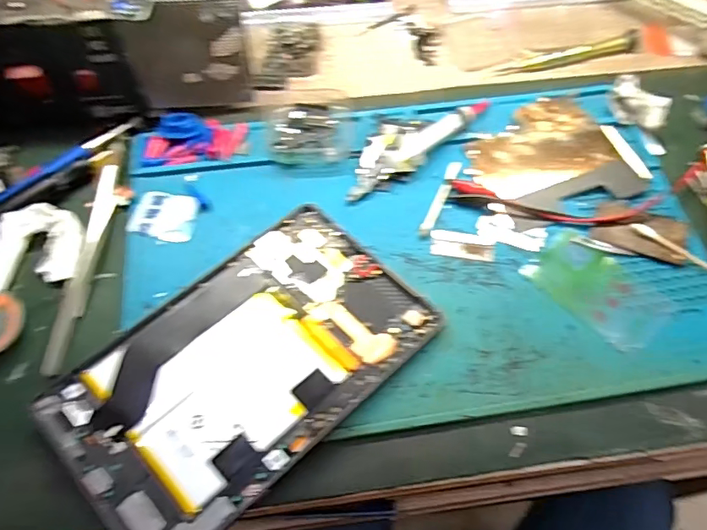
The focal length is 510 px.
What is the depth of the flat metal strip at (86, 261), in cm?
32.8
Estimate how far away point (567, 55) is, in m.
0.428
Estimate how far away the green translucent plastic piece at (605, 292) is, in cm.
32.8
